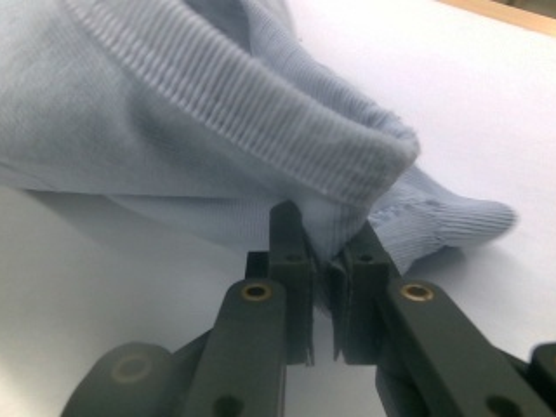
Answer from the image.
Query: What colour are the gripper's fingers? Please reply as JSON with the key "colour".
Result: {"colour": "black"}
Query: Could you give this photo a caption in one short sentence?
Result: A robotic gripper pinches the ribbed edge of a light blue garment on a white surface.
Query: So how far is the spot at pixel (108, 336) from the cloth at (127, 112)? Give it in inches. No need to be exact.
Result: 3 inches.
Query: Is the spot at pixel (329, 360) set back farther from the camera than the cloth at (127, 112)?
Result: Yep.
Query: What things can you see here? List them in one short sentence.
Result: I can see a piece of ribbed fabric, a two-fingered gripper and a pale tabletop.
